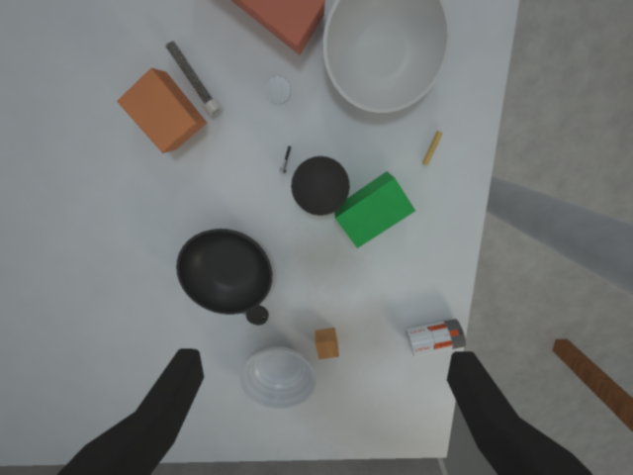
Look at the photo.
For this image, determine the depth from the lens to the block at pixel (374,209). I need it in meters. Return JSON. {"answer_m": 0.303}
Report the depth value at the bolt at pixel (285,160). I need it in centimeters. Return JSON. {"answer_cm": 31.9}
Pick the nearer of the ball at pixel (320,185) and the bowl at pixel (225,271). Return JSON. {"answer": "ball"}
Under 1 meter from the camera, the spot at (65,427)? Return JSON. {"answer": true}
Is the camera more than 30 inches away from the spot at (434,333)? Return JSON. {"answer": false}
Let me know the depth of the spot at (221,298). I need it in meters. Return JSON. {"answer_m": 0.367}
